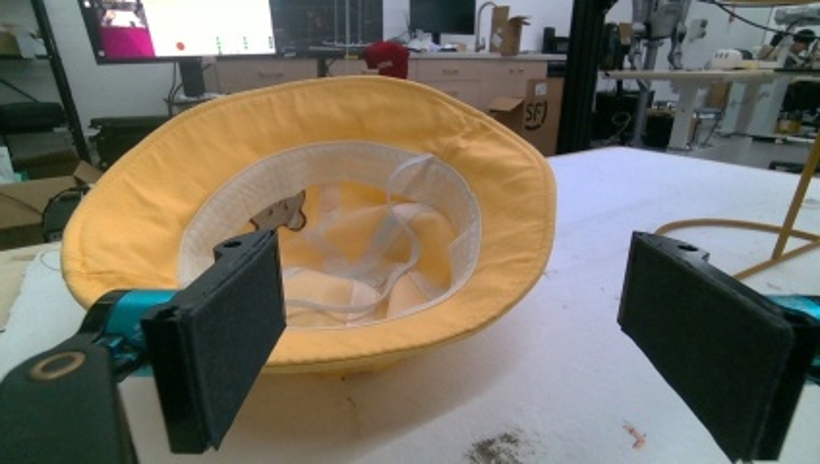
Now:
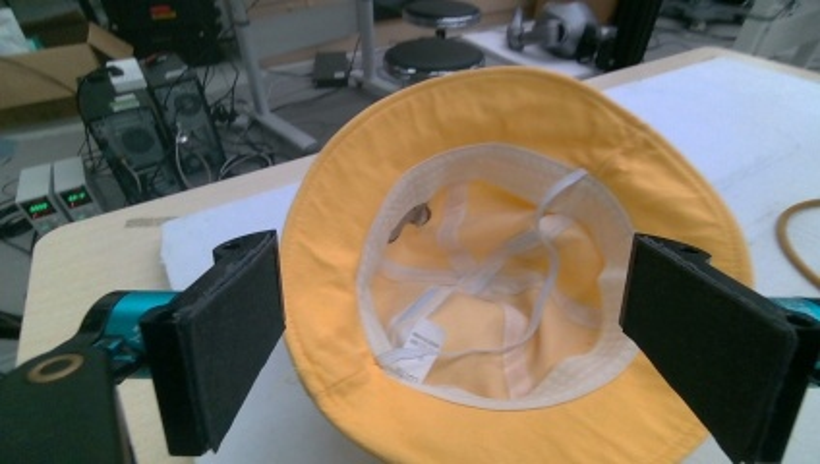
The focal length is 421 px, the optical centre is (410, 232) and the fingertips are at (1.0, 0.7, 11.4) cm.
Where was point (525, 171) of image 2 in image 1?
[384, 164]
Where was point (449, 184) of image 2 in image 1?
[319, 185]
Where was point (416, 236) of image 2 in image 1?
[292, 240]
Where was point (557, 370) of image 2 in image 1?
[391, 315]
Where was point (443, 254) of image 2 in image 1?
[318, 257]
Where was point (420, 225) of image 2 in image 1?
[295, 229]
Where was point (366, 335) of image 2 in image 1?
[178, 269]
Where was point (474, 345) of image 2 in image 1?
[311, 304]
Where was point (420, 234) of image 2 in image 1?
[295, 238]
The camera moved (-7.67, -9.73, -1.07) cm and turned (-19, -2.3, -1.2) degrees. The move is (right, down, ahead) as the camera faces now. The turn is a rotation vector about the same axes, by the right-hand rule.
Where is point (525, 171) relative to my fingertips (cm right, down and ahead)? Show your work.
Match in image 1: (384, 164)
Lens distortion: small
Corrected for the turn = (384, 164) rotated by (19, 2.3, 1.2) degrees = (402, 6)
Shift in y = 6 - 171 = -165 px
Pixels from centre = 6 - 232 = -226 px
Depth = (focal length · move down - pixels from centre · move ahead) / shift = (421 · (-9.73) - (-226) · (-1.07)) / (-165) = (-4096.33 - 241.82) / (-165) = -4338.15 / (-165) = 26.3 cm
Right of the camera = (x - centre x) · depth / focal length = (525 - 410) · 26.3 / 421 = 7.2 cm
Down from the camera = (y - centre y) · depth / focal length = (171 - 232) · 26.3 / 421 = -3.8 cm
Offset = (right, down, depth) - fingertips = (7.2, -3.8, 26.3) - (1.0, 0.7, 11.4) = (6.2, -4.5, 14.9) cm
Would the fingertips close on that exact spot? no
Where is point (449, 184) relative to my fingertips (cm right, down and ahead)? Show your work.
Match in image 1: (319, 185)
Lens distortion: small
Corrected for the turn = (319, 185) rotated by (19, 2.3, 1.2) degrees = (331, 31)
Shift in y = 31 - 184 = -153 px
Pixels from centre = 31 - 232 = -201 px
Depth = (focal length · move down - pixels from centre · move ahead) / shift = (421 · (-9.73) - (-201) · (-1.07)) / (-153) = (-4096.33 - 215.07) / (-153) = -4311.4 / (-153) = 28.2 cm
Right of the camera = (x - centre x) · depth / focal length = (449 - 410) · 28.2 / 421 = 2.6 cm
Down from the camera = (y - centre y) · depth / focal length = (184 - 232) · 28.2 / 421 = -3.2 cm
Offset = (right, down, depth) - fingertips = (2.6, -3.2, 28.2) - (1.0, 0.7, 11.4) = (1.6, -3.9, 16.8) cm
Would the fingertips close on that exact spot? no
